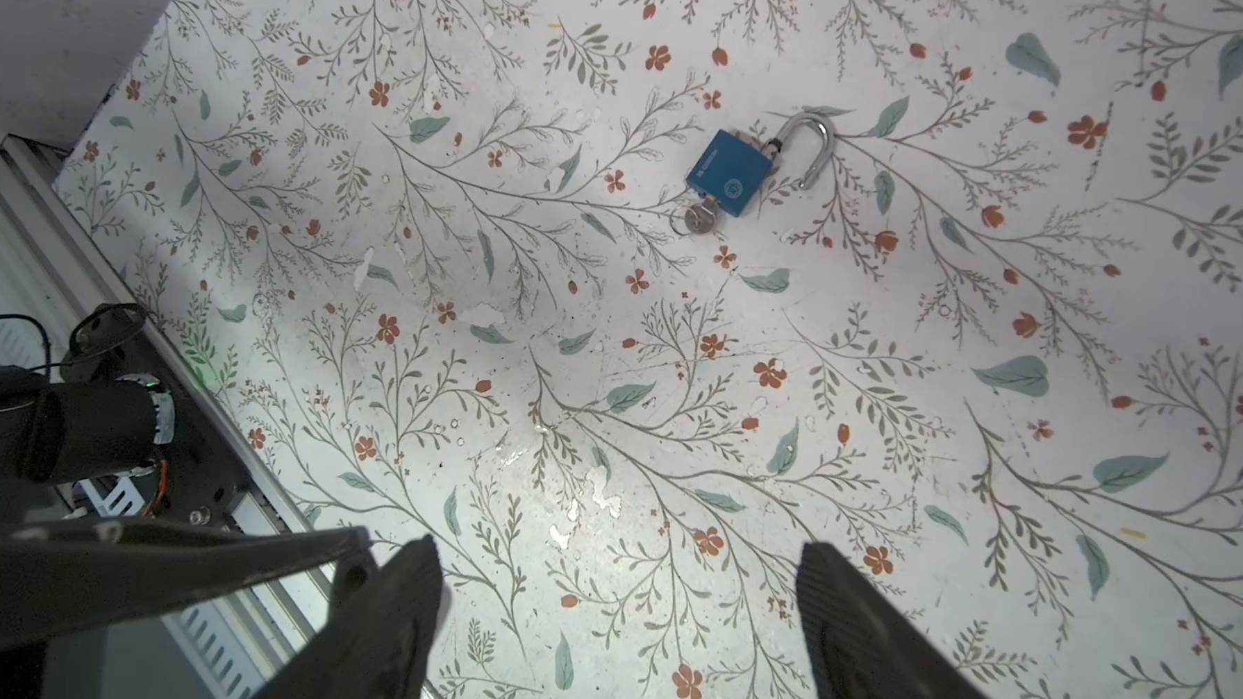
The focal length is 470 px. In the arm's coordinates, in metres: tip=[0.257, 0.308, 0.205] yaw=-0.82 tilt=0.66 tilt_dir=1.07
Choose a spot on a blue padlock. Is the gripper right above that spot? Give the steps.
Blue padlock: pixel (728, 174)
Going straight down, the gripper lands at: (692, 446)
Gap right in the image: about 0.028 m
Gap up in the image: about 0.145 m
Image right, in the arm's axes = (cos(yaw), sin(yaw)) = (cos(-0.82), sin(-0.82)) = (0.682, -0.731)
Image up, in the arm's axes = (-sin(yaw), cos(yaw)) = (0.731, 0.682)
Move = gap right * image right + gap up * image up = 0.028 * (0.682, -0.731) + 0.145 * (0.731, 0.682) = (0.125, 0.078) m
Target = tip + move = (0.257, 0.308) + (0.125, 0.078) = (0.382, 0.386) m
Distance to move = sqrt(0.125^2 + 0.078^2) = 0.147 m
Lined up (within 0.02 m)? 0.147 >= 0.02, so no
